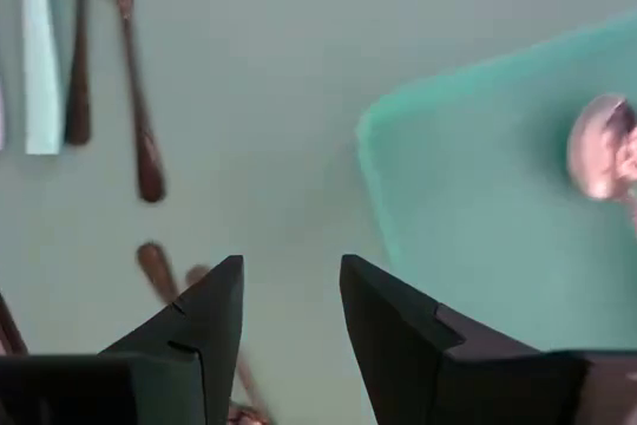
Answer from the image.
Q1. How far must I translate sideways so my jaws align with the spoon at pixel 605,142? No need to be exact.
A1. right: 163 mm

Q2. In the tool frame, what's the up/down move from the current aim to the spoon at pixel 605,142? No need to be exact.
A2. up: 21 mm

